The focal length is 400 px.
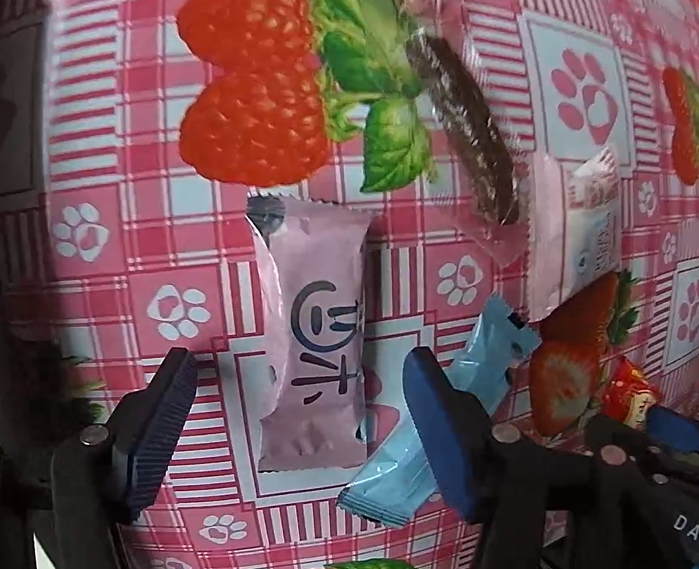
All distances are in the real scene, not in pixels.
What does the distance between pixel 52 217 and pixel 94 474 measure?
0.083 metres

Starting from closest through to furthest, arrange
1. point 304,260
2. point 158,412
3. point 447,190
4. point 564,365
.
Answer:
point 158,412, point 304,260, point 447,190, point 564,365

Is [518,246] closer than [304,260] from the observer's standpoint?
No

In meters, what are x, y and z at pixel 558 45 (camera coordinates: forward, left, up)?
(0.135, -0.097, 0.101)

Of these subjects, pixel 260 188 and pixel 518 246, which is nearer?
pixel 260 188

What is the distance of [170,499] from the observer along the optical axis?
0.414 ft

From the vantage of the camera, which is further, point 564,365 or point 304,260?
point 564,365

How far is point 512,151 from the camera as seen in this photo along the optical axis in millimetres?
136

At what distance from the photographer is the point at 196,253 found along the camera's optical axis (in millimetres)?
114

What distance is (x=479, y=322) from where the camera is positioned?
0.135 metres

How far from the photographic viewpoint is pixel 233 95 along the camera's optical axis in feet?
0.353

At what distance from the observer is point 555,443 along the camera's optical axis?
176 millimetres

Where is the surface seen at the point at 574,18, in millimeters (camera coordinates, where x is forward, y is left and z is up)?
(136, -113, 121)

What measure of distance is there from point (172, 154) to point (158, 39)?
0.039m

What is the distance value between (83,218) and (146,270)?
0.087 feet

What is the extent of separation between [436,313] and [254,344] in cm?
6.4

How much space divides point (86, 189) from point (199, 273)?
0.149 feet

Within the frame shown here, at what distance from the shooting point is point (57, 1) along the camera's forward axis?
0.268ft

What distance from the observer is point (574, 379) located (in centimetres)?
17.0

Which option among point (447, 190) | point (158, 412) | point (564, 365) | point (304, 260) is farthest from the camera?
point (564, 365)

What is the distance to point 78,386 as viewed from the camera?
110 mm

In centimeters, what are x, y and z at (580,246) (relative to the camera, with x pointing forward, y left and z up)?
(12.5, -8.4, 1.2)

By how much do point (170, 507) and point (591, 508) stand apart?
14.1cm
